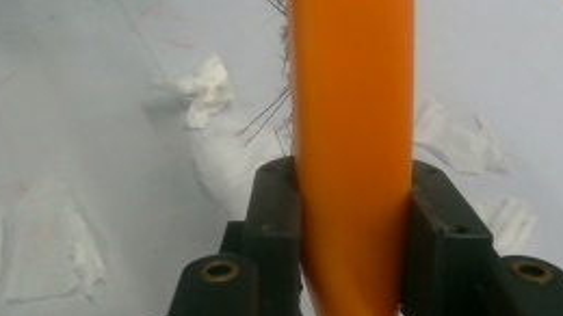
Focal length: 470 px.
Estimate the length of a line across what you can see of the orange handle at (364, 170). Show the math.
True size ≈ 2.1 cm
Edges: (298, 171), (411, 170)
Size in pixels = sqrt((411 - 298)^2 + (171 - 170)^2) = 113 px
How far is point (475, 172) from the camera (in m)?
0.26
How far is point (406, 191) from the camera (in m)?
0.09
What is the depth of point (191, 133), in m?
0.26
